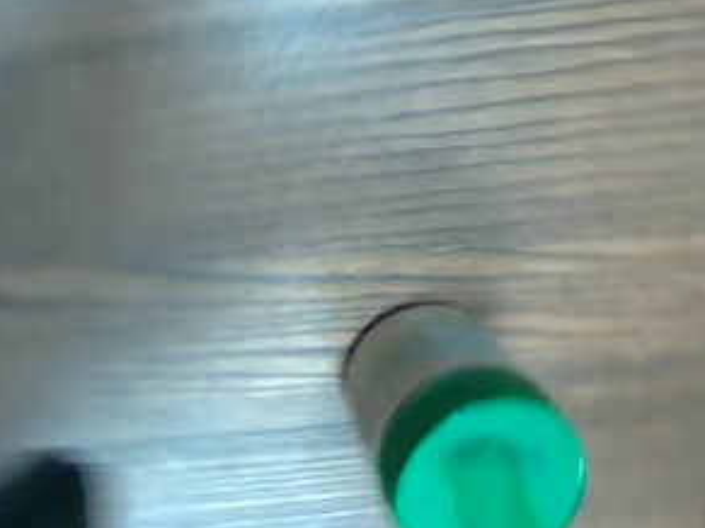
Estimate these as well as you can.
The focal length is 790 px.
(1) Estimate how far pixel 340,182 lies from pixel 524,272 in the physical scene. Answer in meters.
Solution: 0.087
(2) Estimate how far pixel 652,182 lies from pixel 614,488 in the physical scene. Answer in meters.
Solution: 0.148
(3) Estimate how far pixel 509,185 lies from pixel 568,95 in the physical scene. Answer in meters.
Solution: 0.042
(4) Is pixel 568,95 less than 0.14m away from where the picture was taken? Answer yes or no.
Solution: no
